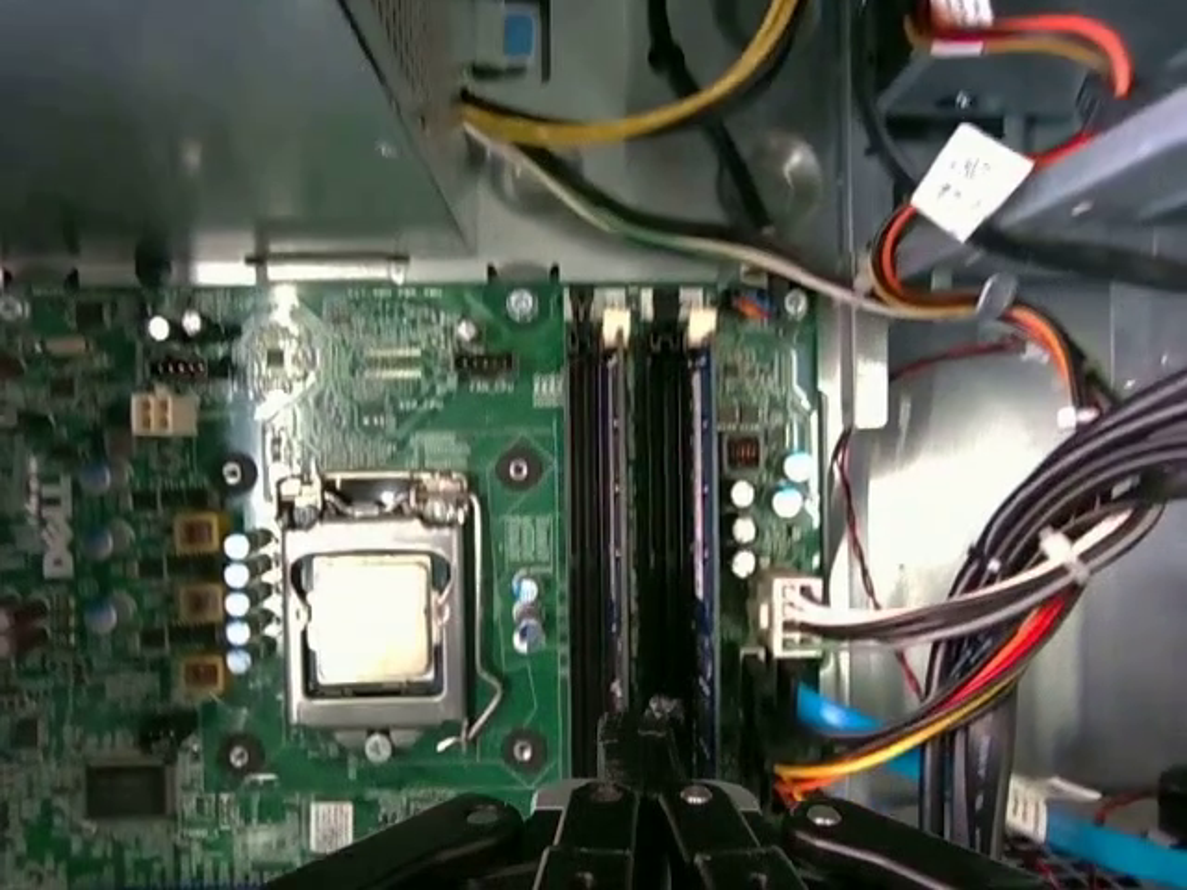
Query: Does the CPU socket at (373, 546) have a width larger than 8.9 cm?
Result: no
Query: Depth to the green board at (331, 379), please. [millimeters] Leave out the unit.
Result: 193
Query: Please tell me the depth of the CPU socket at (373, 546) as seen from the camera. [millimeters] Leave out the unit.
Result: 189
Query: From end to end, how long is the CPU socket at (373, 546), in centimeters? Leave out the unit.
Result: 6.5
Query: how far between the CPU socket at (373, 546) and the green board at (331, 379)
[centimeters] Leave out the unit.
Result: 4.5
